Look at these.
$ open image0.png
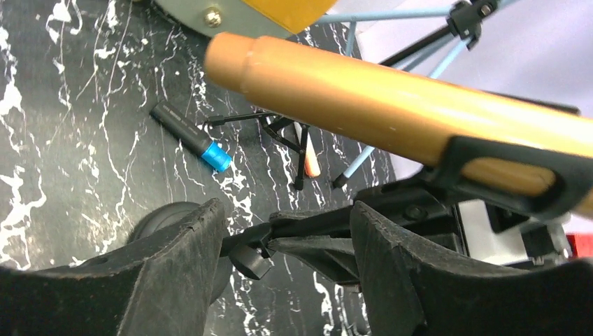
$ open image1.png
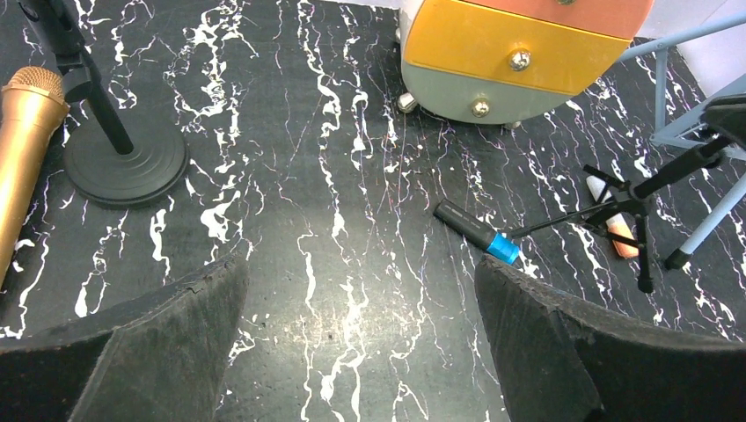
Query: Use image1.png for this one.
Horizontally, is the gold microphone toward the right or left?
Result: Left
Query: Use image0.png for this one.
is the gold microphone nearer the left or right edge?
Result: Right
